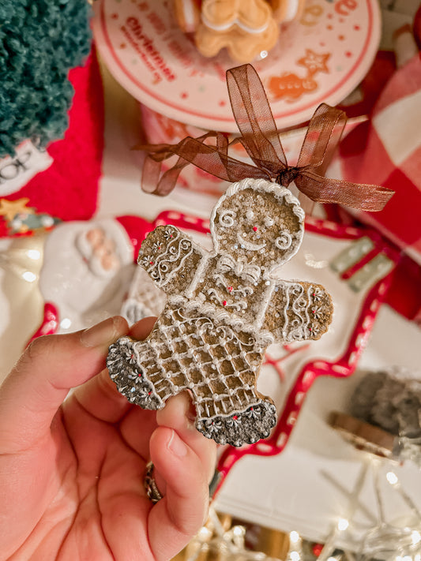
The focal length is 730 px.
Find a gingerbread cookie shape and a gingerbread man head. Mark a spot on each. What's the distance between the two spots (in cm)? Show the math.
Gingerbread cookie shape: at (223, 314), depth: about 26.7 cm
Gingerbread man head: at (257, 224), depth: about 26.6 cm
Offset in the image plane: about 3.5 cm
Depth offset = 26.7 - 26.6 = 0.1 cm
Distance = sqrt(offset in the image plane^2 + depth offset^2) = sqrt(3.5^2 + 0.1^2) = 3.5 cm
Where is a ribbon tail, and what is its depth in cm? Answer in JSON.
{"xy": [343, 192], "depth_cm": 26.9}
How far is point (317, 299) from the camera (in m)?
0.267
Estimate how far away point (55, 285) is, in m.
0.386
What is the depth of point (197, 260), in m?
0.272
